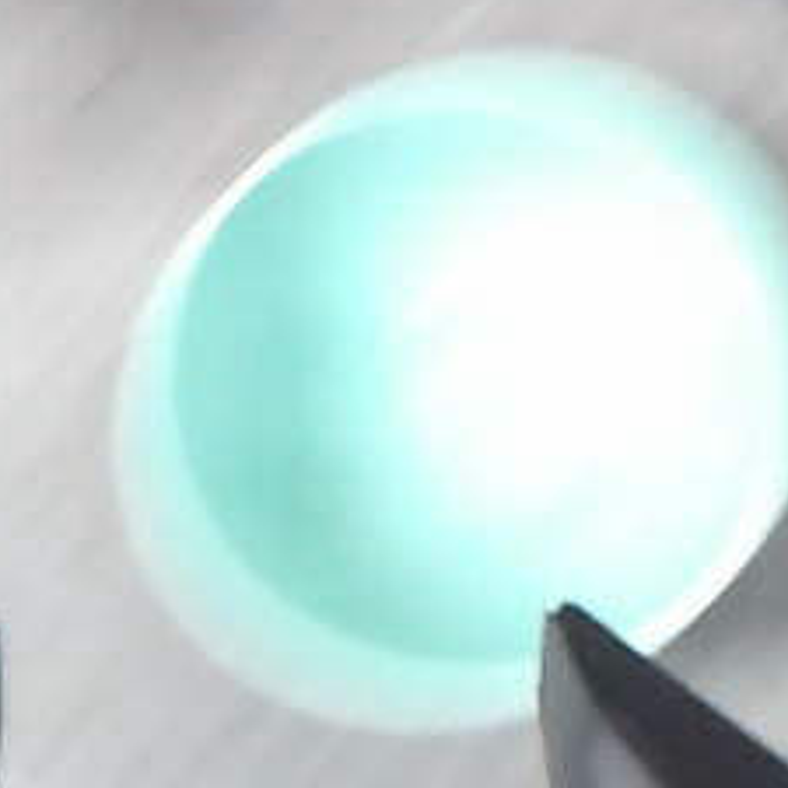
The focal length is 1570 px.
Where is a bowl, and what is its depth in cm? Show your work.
Position in the image: (481, 365)
Edges: (212, 654), (735, 131)
Size in the image = sqrt((735 - 212)**2 + (654 - 131)**2) = 740 px
Actual size ~ 15.7 cm
Distance = focal length * actual size / size in the image = 1570 * 15.7 / 740 = 33.3 cm
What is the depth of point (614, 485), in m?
0.315
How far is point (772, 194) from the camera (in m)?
0.328
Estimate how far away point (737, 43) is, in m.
0.344
